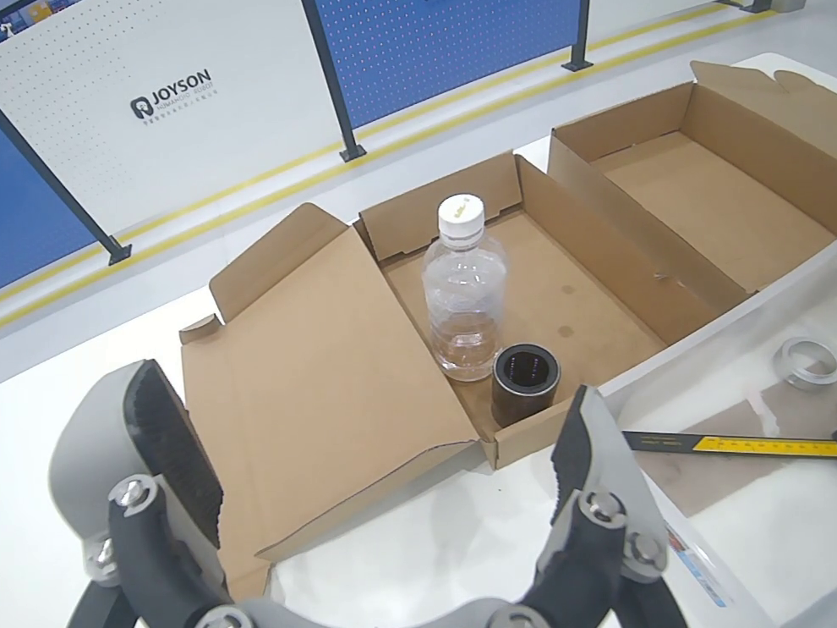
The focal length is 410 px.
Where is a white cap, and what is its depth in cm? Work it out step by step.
Position in the image: (462, 218)
Edges: (461, 195), (461, 248)
Apparent span = 248 − 195 = 53 px
Actual span ≈ 3.5 cm
Depth = focal length × actual span ÷ apparent span = 410 × 3.5 ÷ 53 = 27.1 cm
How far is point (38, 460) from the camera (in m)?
0.479
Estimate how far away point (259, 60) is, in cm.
187.0
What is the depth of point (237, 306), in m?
0.505
